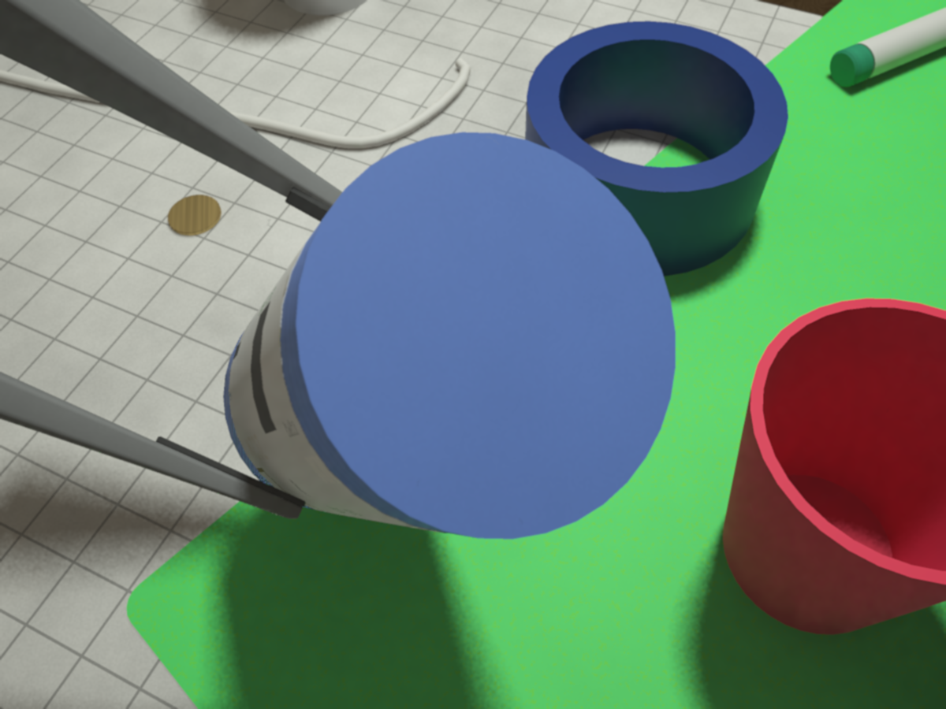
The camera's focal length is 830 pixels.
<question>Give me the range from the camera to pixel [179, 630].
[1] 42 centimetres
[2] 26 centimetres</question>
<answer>2</answer>
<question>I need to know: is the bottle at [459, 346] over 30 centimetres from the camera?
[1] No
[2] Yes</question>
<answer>1</answer>
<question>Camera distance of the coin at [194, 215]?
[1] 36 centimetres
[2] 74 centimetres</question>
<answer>1</answer>
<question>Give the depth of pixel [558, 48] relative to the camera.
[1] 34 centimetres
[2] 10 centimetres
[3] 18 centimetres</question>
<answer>1</answer>
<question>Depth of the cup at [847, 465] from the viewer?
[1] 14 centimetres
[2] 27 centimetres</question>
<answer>2</answer>
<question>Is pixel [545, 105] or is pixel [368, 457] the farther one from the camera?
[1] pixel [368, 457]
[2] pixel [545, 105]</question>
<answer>2</answer>
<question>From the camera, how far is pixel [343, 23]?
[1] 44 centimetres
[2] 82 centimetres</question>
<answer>1</answer>
